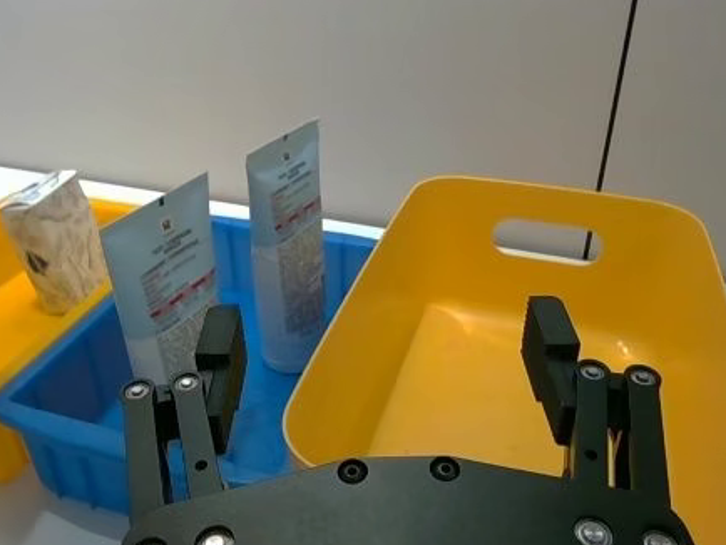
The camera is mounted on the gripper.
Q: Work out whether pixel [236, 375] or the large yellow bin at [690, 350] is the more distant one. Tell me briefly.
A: The large yellow bin at [690, 350] is further away.
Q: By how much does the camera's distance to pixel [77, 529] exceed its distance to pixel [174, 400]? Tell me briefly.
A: About 0.218 metres further away.
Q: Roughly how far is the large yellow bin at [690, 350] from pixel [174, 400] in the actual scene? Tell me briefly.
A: Roughly 0.335 metres in a straight line.
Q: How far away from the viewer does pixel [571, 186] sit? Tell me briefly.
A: About 0.545 metres from the camera.
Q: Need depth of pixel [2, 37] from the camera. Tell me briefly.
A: Pixel [2, 37] sits about 0.664 metres away.
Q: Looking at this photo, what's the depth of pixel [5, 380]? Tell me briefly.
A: 0.358 metres, roughly.
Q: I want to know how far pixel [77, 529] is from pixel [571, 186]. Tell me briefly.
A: approx 0.432 metres
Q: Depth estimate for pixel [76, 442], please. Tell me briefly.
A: Close to 0.325 metres.
